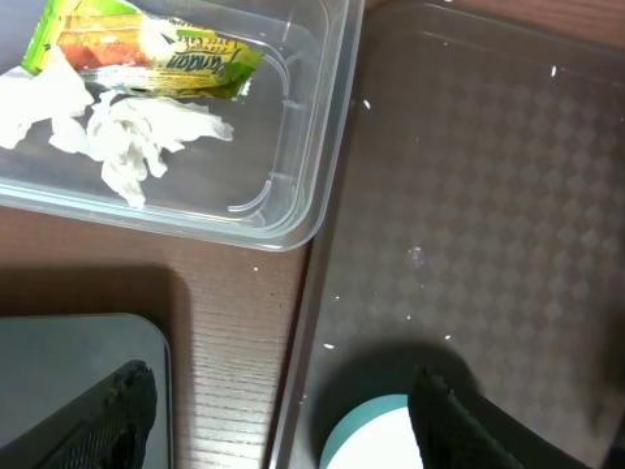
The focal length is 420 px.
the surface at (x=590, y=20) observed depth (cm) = 30.9
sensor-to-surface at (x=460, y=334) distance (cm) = 29.3
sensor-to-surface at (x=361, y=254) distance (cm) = 28.0
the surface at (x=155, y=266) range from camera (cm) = 25.9
